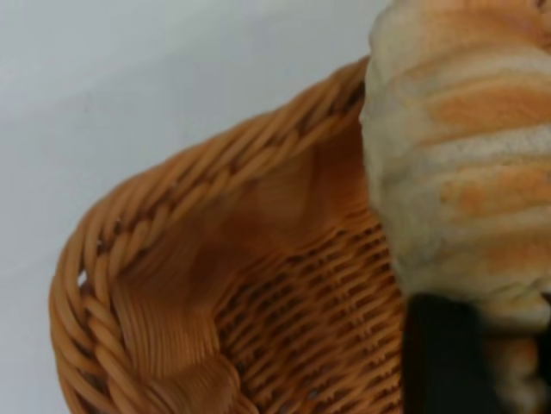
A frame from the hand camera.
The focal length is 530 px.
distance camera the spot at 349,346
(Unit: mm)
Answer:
234
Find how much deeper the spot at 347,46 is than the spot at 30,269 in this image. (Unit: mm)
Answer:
33
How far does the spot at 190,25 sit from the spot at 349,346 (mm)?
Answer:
162
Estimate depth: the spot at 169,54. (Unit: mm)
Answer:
241
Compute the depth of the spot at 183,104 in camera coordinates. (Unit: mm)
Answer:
239
